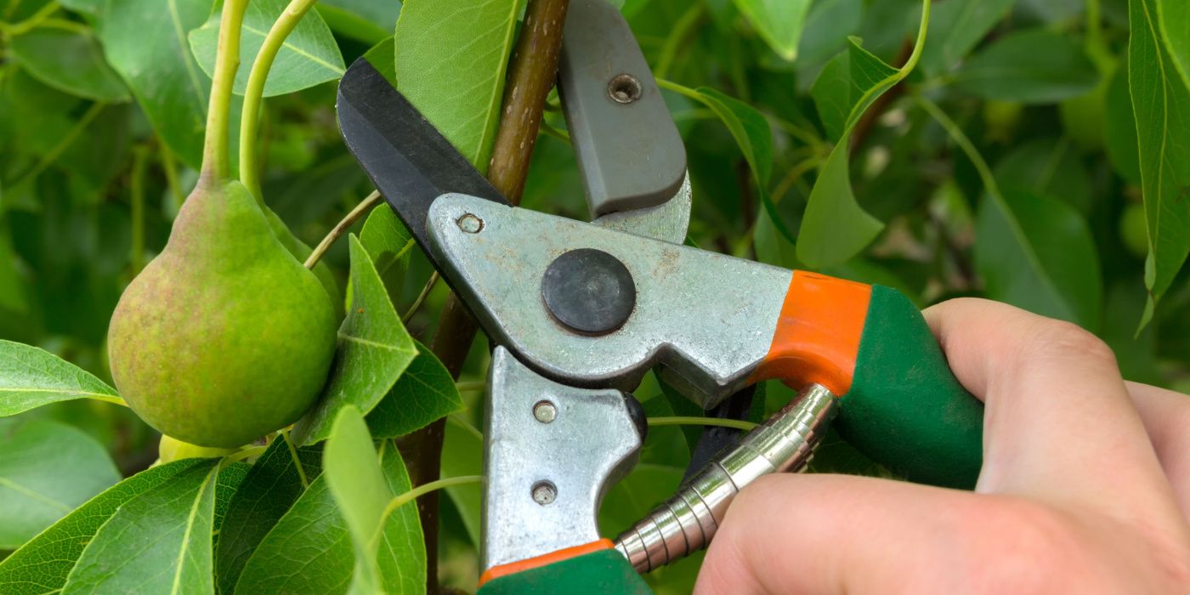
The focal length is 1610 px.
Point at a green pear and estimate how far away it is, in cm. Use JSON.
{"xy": [223, 327], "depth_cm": 21.4}
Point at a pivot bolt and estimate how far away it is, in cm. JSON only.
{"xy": [589, 291], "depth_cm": 23.1}
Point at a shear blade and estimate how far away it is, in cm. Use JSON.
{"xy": [402, 149], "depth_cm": 23.6}
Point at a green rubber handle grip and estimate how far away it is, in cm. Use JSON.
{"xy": [909, 400], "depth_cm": 23.1}
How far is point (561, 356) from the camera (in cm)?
22.9
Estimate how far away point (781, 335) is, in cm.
23.3
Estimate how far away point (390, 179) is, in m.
0.23
